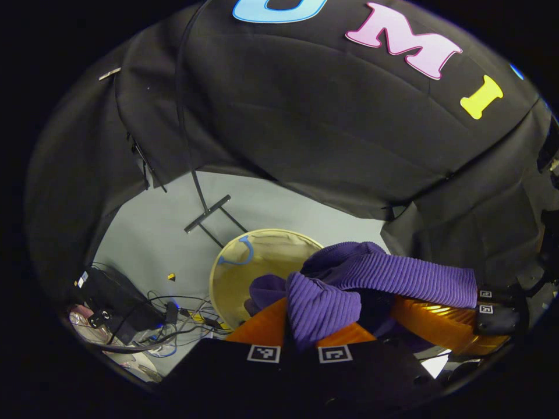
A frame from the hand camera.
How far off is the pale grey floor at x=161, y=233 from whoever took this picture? About 88.4 cm.
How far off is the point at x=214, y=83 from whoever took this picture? About 49.8 cm.
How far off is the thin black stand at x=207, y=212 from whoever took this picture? About 94.0 cm.
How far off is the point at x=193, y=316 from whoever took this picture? About 66.2 cm.
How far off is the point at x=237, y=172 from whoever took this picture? About 95.9 cm.
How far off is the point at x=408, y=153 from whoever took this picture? About 56.8 cm.
